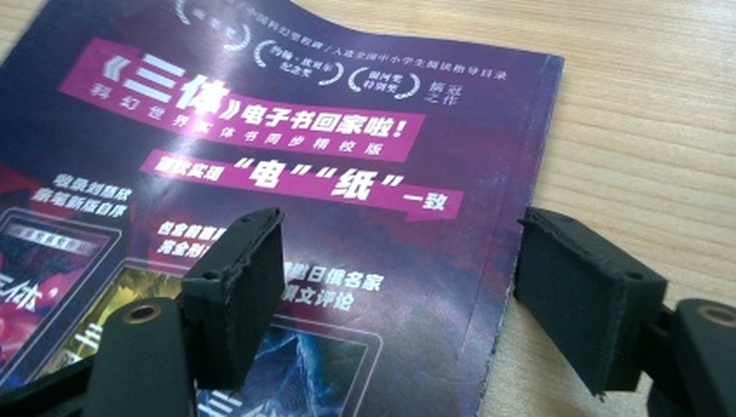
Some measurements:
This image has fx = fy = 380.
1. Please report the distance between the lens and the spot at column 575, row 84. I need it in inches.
5.6 in.
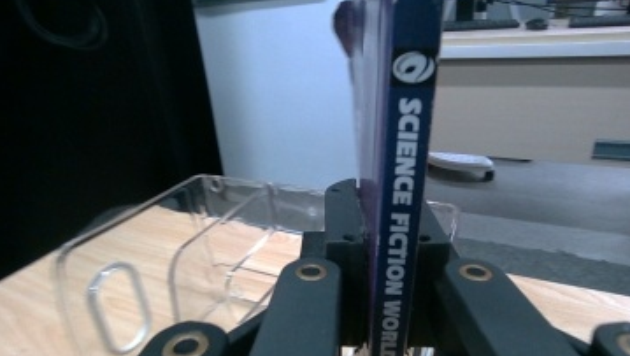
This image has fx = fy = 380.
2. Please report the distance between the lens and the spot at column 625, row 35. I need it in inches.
42.3 in.
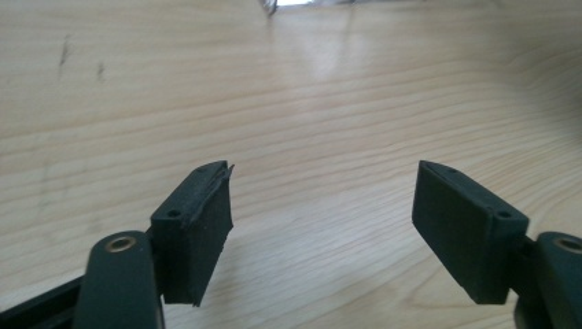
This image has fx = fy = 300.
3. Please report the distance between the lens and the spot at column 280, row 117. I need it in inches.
6.9 in.
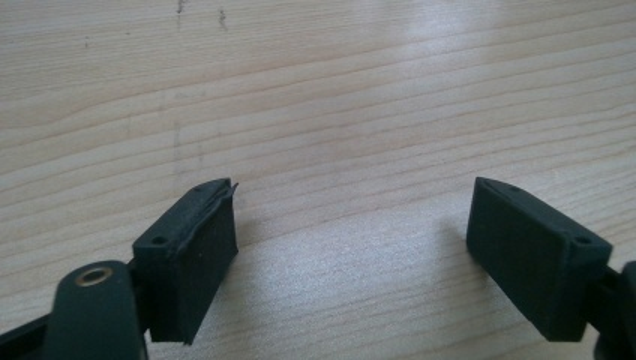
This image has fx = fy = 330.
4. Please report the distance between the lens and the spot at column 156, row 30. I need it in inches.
6.3 in.
